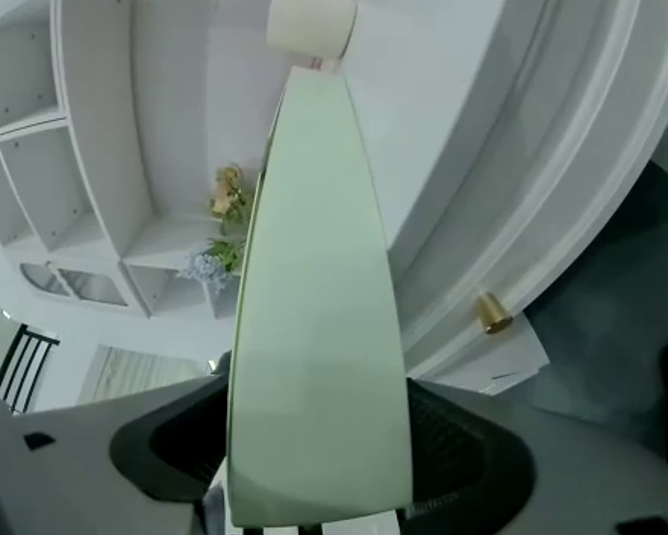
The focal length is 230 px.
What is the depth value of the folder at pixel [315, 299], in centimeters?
8.1 cm, roughly.
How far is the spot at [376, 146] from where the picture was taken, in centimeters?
I'd say 11.0 cm.
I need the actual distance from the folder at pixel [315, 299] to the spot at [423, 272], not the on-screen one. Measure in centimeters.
That's roughly 6.1 cm.
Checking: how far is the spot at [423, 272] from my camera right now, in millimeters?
113 mm, roughly.
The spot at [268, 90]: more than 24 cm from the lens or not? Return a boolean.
True
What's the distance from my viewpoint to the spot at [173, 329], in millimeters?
It's about 1246 mm away.
